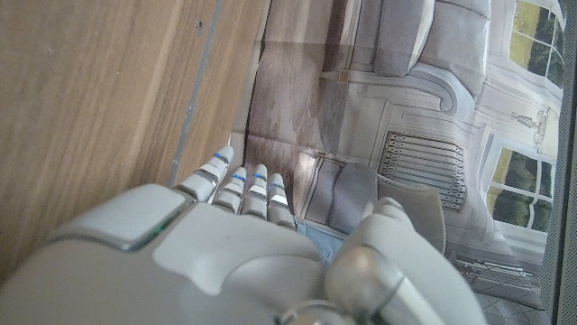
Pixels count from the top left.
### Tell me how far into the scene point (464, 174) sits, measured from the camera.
0.45 m

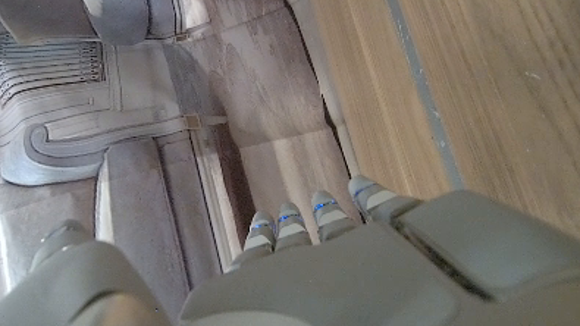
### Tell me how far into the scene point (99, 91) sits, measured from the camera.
0.48 m

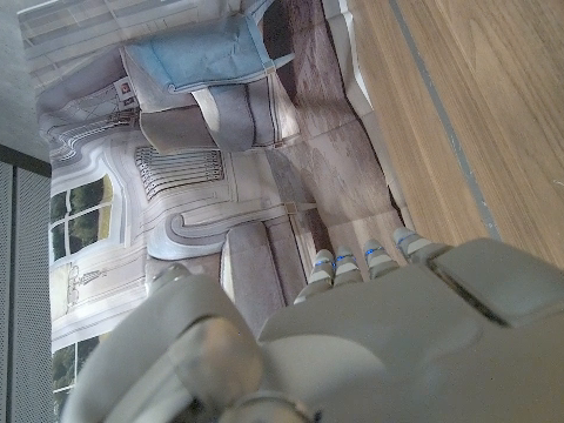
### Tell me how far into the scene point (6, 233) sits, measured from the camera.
1.20 m

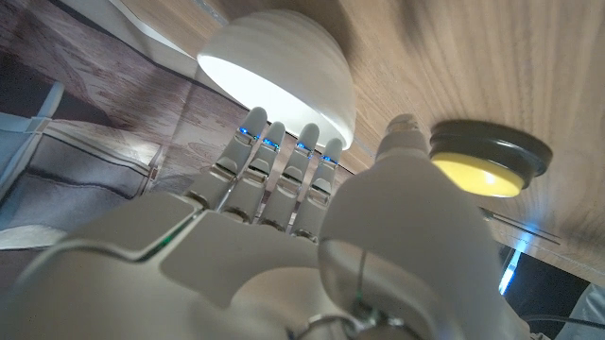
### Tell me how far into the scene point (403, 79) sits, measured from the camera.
0.17 m

